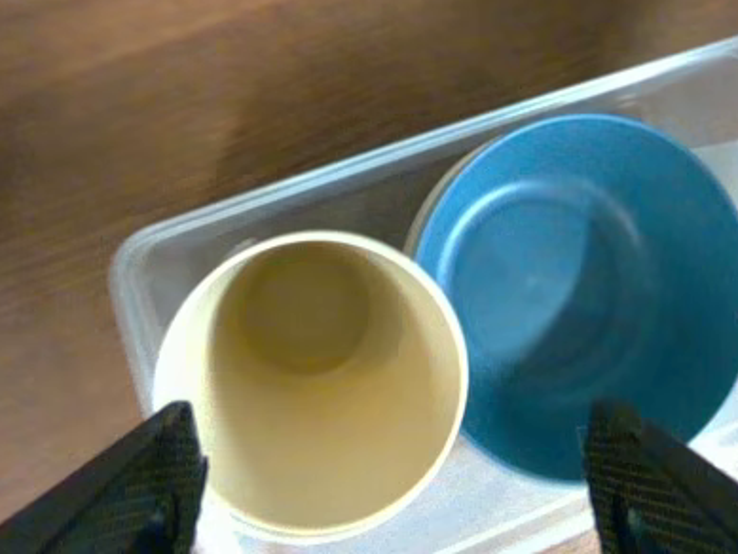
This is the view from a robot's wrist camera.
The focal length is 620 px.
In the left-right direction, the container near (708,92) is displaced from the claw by 16 cm right.
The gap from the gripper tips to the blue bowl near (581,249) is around 27 cm.
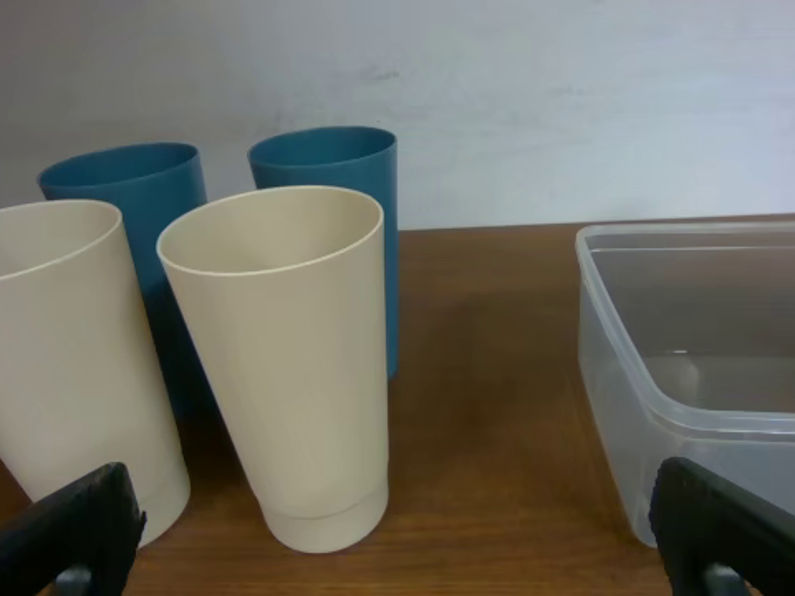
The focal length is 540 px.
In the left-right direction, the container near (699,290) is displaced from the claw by 20 cm right.
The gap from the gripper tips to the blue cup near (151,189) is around 25 cm.
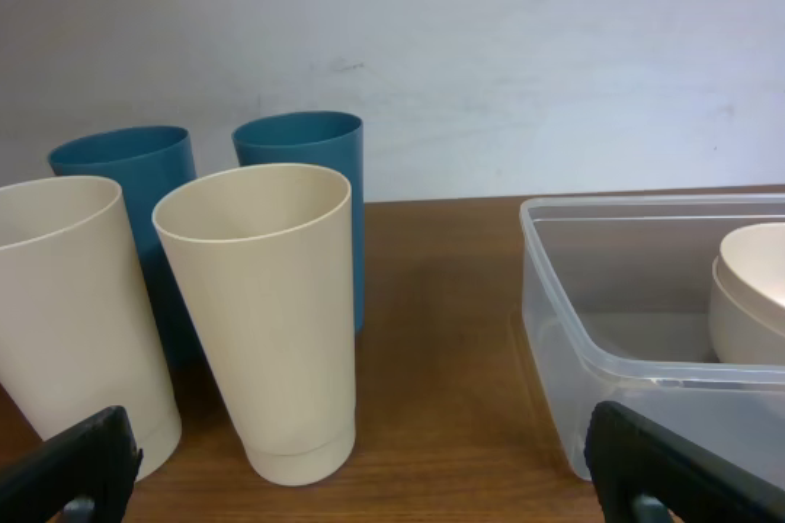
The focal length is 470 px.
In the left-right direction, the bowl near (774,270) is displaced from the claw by 30 cm right.
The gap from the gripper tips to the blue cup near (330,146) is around 22 cm.
